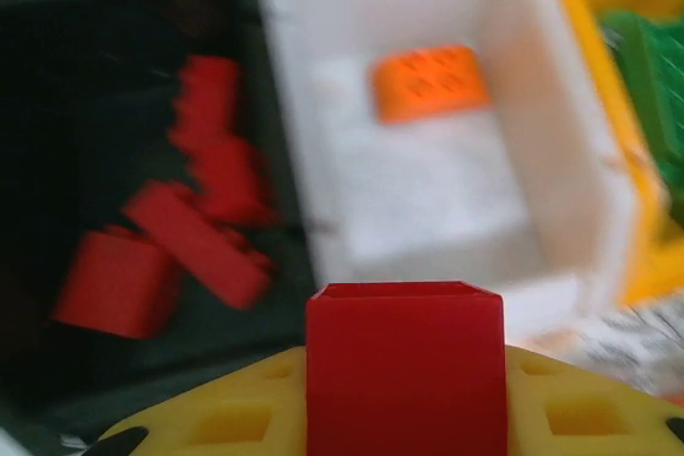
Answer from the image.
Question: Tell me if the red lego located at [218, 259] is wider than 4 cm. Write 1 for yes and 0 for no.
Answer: 0

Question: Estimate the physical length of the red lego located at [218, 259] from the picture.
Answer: 6.9 cm

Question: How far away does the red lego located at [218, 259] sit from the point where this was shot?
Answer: 20.2 cm

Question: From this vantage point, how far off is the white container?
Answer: 25.5 cm

